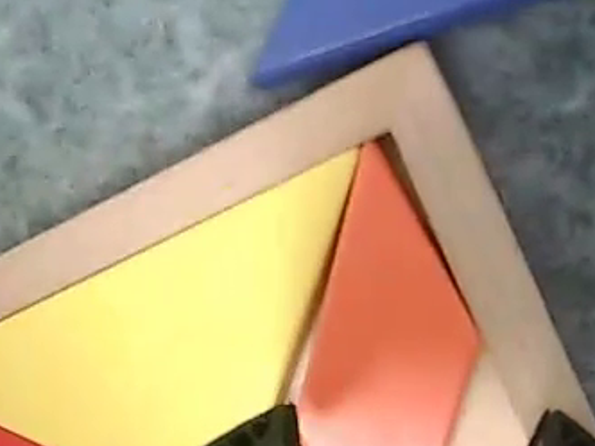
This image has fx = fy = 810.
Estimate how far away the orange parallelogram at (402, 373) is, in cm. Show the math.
Actual size ≈ 2.7 cm
Edge pixels: (313, 349), (465, 391)
Apparent size = √((465 − 313)² + (391 − 349)²) = 158 px
Depth = focal length × actual size ÷ apparent size = 810 × 2.7 ÷ 158 = 13.8 cm
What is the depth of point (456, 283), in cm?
13.6
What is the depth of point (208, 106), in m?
0.150
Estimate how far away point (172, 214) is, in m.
0.143
